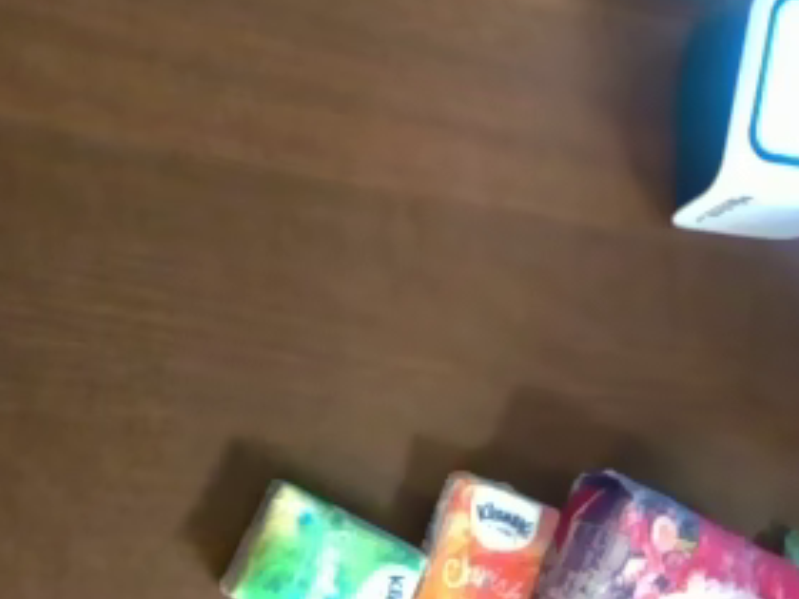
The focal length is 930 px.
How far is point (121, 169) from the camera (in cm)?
43.4
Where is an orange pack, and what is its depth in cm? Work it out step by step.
Pixel: (492, 526)
Endpoints: (430, 557), (530, 589)
Apparent size = √((530 - 430)² + (589 - 557)²) = 105 px
Actual size ≈ 4.8 cm
Depth = focal length × actual size / apparent size = 930 × 4.8 / 105 = 42.5 cm
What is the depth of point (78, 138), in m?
0.432
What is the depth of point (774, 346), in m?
0.509
